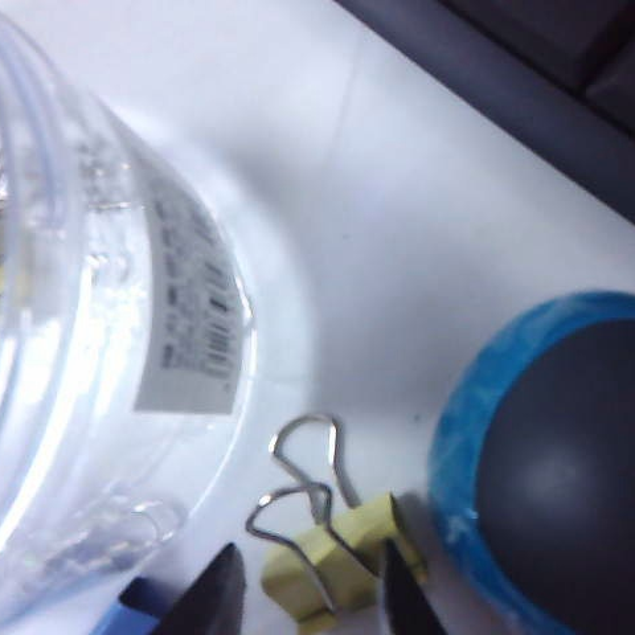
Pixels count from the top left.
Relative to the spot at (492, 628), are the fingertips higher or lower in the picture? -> higher
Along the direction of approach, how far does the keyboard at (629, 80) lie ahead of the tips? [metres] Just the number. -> 0.047
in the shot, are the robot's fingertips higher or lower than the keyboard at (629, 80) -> lower
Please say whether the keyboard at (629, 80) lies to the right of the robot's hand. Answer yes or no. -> yes
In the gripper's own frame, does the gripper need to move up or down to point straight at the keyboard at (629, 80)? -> up
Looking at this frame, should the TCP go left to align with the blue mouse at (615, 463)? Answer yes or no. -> no
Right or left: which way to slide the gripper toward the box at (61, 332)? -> left
